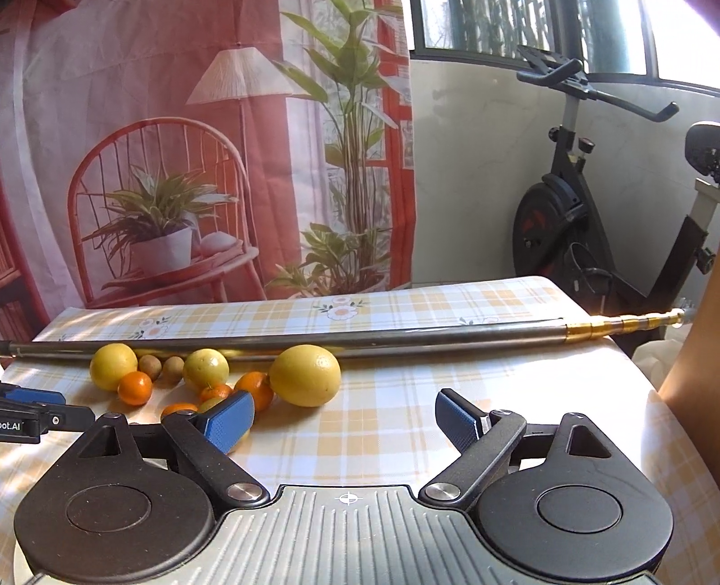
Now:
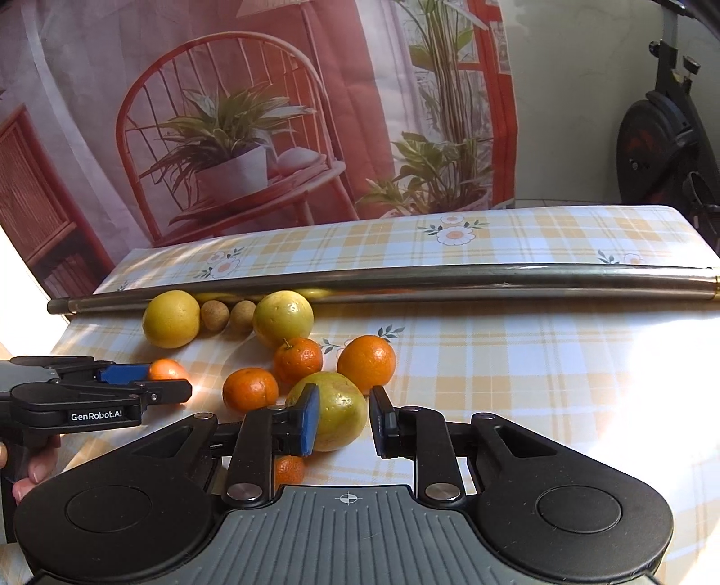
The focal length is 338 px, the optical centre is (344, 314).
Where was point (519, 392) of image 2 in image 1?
[384, 419]
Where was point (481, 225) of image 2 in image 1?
[364, 304]
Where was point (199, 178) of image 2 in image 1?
[133, 250]
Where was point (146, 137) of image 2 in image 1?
[93, 204]
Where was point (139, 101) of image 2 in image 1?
[92, 168]
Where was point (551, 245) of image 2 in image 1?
[419, 316]
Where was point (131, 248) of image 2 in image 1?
[66, 306]
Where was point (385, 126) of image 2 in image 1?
[296, 217]
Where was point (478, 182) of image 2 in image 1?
[376, 268]
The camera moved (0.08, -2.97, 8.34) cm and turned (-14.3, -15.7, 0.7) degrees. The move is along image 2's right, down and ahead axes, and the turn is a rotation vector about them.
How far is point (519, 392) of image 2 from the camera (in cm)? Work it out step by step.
In image 1: (384, 419)
Lens distortion: too large to triangulate
Depth ≈ 18.6 cm
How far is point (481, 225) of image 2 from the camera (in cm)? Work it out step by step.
In image 1: (364, 304)
Lens distortion: too large to triangulate
Depth ≈ 32.2 cm
